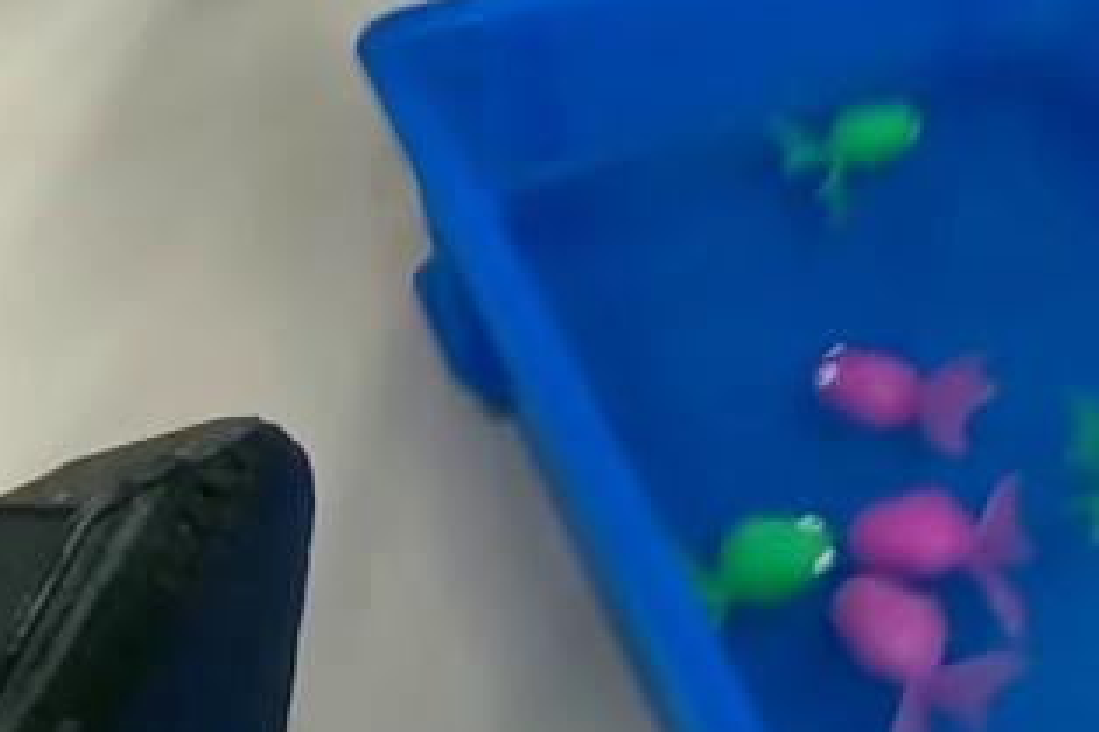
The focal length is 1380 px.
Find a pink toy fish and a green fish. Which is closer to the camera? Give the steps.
Pink toy fish: at (873, 387), depth ≈ 30.1 cm
Green fish: at (873, 131), depth ≈ 35.2 cm
Comparison: 30.1 < 35.2
Answer: pink toy fish
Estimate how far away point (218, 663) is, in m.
0.07
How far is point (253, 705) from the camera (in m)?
0.08
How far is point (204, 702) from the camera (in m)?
0.07
